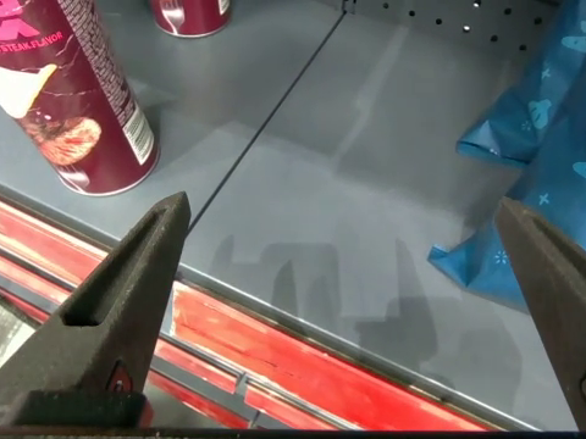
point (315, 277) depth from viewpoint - 0.243 metres
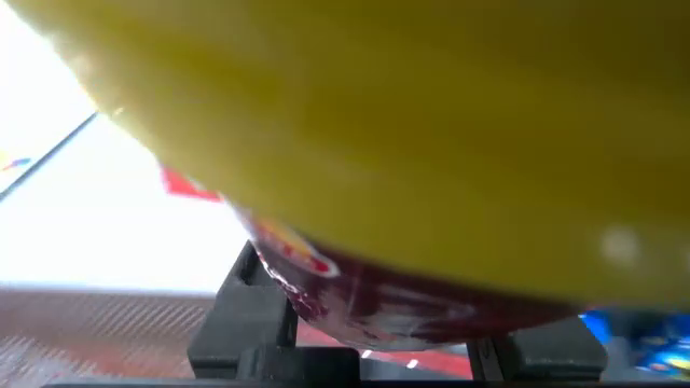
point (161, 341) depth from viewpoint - 0.346 metres
